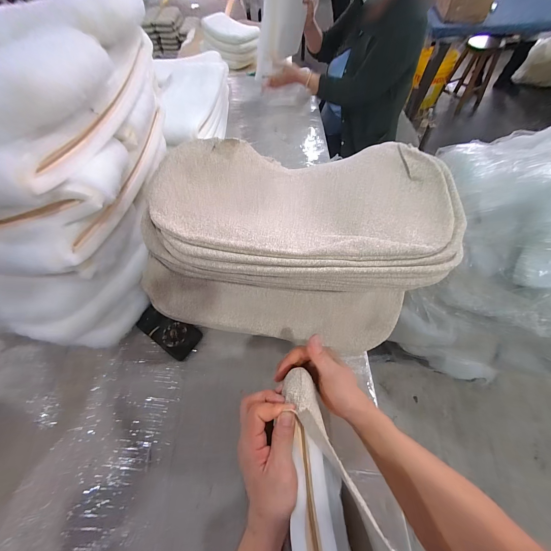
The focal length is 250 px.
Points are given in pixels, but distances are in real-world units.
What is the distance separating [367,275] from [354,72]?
3.609 feet

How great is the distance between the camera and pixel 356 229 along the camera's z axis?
366 millimetres

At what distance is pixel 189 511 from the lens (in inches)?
17.89

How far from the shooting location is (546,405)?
112.6 centimetres

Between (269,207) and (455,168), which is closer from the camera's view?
(269,207)

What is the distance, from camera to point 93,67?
0.331 m

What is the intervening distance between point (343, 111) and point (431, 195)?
0.971 metres

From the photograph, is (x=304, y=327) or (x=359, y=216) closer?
(x=359, y=216)

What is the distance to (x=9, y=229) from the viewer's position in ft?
1.140

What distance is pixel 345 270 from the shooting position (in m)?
0.324

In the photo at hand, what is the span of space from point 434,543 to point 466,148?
1074 mm

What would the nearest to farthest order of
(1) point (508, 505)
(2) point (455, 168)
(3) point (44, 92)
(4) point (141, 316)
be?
(3) point (44, 92) → (4) point (141, 316) → (2) point (455, 168) → (1) point (508, 505)

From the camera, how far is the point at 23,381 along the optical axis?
0.594 metres

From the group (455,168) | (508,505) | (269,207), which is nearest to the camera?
(269,207)

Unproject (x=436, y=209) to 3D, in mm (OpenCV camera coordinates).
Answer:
(241, -98, 375)

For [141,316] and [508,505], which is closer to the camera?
[141,316]

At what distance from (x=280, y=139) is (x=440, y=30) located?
1.352 meters

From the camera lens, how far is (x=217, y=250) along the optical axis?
0.341 m

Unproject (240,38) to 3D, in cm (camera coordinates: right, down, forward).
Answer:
(-22.0, -149.7, 158.6)

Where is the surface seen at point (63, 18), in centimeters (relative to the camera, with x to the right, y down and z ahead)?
(-28.8, -35.0, 34.1)

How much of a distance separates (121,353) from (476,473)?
4.807 ft

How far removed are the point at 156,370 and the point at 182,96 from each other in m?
0.838

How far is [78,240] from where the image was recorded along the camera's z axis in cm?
37.9
